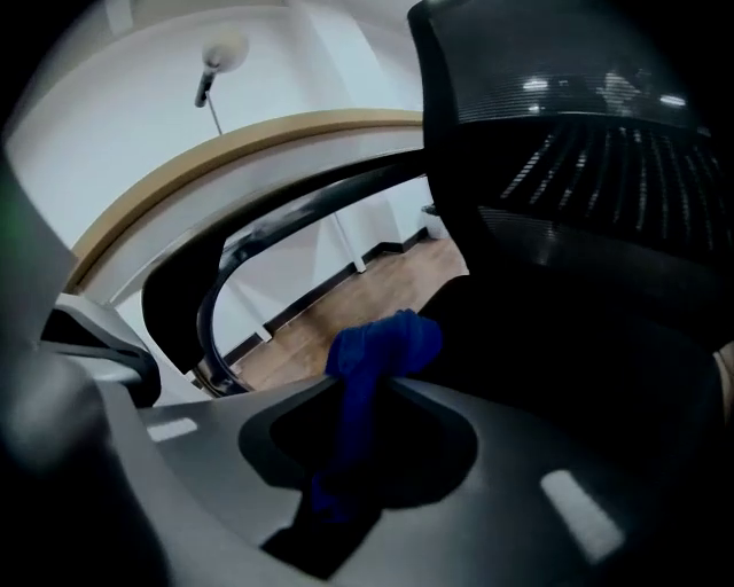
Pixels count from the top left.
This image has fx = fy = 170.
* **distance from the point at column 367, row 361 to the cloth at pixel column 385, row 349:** 1.7 cm
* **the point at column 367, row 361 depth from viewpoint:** 9.9 cm
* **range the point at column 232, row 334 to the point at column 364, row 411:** 130.4 cm
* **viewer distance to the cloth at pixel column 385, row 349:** 11.0 cm
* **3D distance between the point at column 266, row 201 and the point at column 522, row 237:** 26.5 cm
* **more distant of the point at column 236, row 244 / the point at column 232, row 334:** The point at column 232, row 334
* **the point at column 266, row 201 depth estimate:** 10.5 cm
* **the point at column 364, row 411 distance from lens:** 8.8 cm
